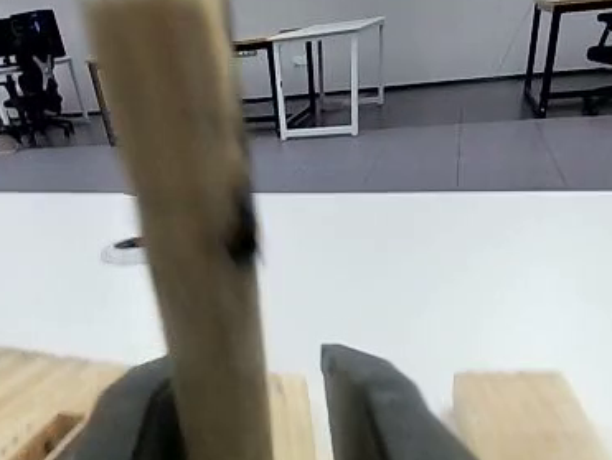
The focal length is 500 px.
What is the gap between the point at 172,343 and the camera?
64 millimetres

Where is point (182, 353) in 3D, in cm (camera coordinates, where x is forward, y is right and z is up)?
(6.4, -1.7, -1.6)

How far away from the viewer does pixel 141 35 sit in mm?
51

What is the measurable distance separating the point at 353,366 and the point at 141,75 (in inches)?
2.10

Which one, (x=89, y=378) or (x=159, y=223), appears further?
(x=89, y=378)

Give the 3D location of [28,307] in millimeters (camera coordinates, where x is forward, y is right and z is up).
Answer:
(332, -192, -53)

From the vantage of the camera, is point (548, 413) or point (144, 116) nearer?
point (144, 116)

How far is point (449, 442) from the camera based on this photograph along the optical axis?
0.213 feet

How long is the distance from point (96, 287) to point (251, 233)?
0.32m

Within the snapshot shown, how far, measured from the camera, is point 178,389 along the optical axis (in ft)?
0.22

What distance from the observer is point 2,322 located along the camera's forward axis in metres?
0.32

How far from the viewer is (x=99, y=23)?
0.05 metres

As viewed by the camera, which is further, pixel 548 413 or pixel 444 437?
pixel 548 413

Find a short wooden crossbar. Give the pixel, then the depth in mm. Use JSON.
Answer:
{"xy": [190, 266], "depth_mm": 61}

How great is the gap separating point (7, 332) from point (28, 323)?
0.044 ft

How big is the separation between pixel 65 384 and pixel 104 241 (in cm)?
24.5

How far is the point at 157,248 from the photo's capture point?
0.06 metres

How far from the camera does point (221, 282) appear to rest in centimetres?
6.2
